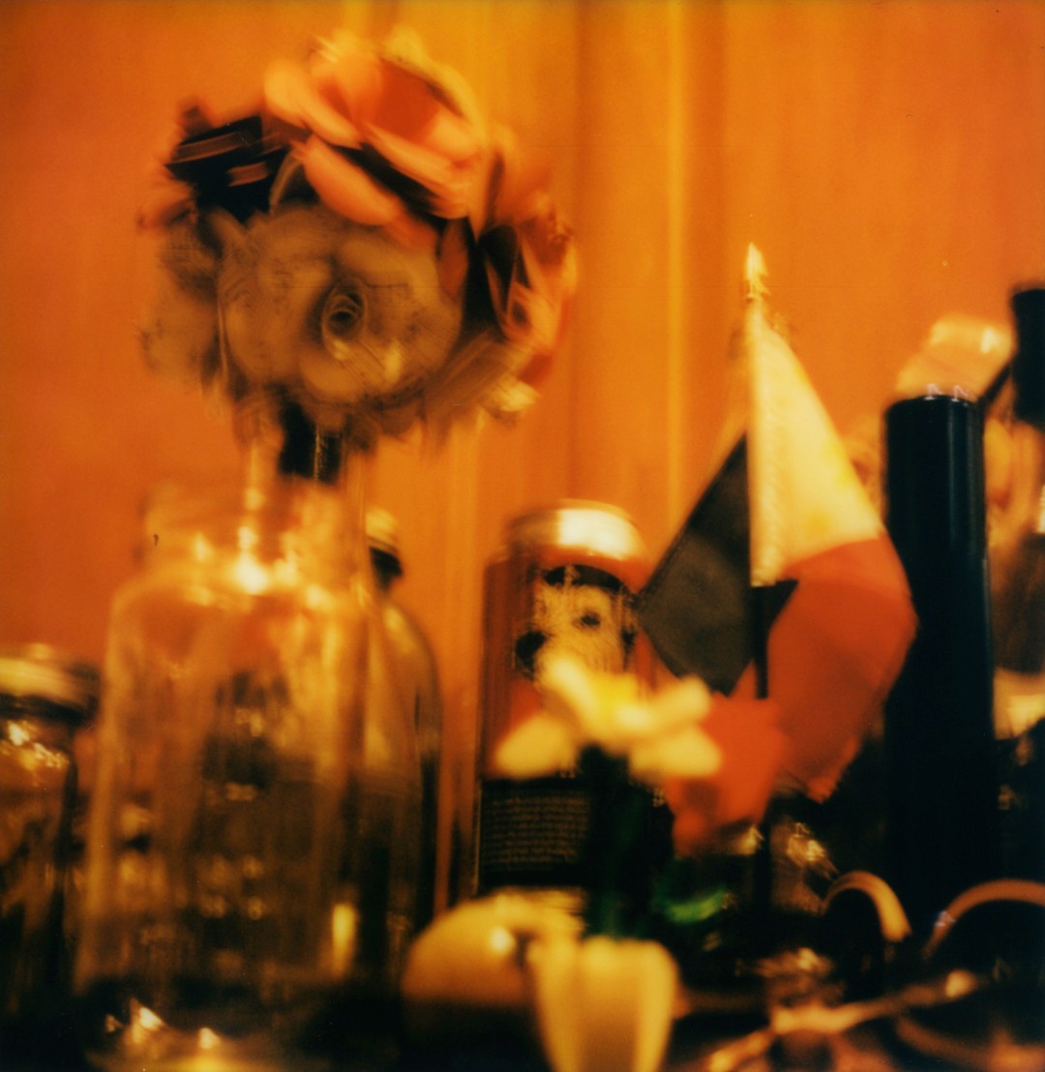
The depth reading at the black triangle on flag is 77.8 cm.
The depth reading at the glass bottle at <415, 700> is 82.3 cm.
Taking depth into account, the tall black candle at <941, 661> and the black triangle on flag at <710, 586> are 9.4 cm apart.
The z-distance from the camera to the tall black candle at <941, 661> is 74.0 cm.
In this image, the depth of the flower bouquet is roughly 79.8 cm.
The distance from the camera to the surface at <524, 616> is 77.4 cm.
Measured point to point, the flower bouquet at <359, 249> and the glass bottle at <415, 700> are 18.5 cm apart.
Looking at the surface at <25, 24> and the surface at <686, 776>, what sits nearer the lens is the surface at <686, 776>.
